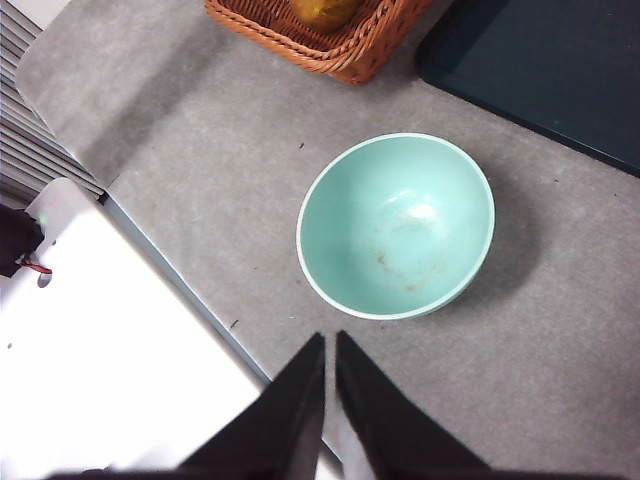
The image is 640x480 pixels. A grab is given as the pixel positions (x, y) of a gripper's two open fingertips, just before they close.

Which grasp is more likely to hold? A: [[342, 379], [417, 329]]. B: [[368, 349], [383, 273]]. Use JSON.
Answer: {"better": "B", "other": "finger_hits_object"}

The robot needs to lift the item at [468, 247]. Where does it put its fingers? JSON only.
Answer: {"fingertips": [[286, 231], [379, 269]]}

